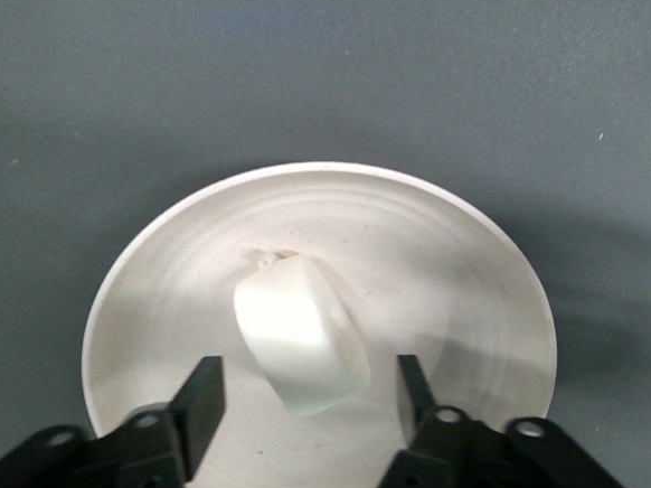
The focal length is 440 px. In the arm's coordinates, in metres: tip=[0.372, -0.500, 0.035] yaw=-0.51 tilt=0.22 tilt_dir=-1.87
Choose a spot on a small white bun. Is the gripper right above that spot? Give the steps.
Small white bun: pixel (301, 335)
Going straight down, the gripper lands at: (310, 385)
Error right in the image: about -0.003 m
Error up in the image: about 0.021 m
Image right, in the arm's axes = (cos(yaw), sin(yaw)) = (cos(-0.51), sin(-0.51)) = (0.873, -0.488)
Image up, in the arm's axes = (-sin(yaw), cos(yaw)) = (0.488, 0.873)
Move = error right * image right + error up * image up = -0.003 * (0.873, -0.488) + 0.021 * (0.488, 0.873) = (0.008, 0.020) m
Target = tip + move = (0.372, -0.500) + (0.008, 0.020) = (0.380, -0.480) m
Distance to move = sqrt(0.008^2 + 0.020^2) = 0.022 m
Lined up (within 0.02 m)? 0.022 >= 0.02, so no
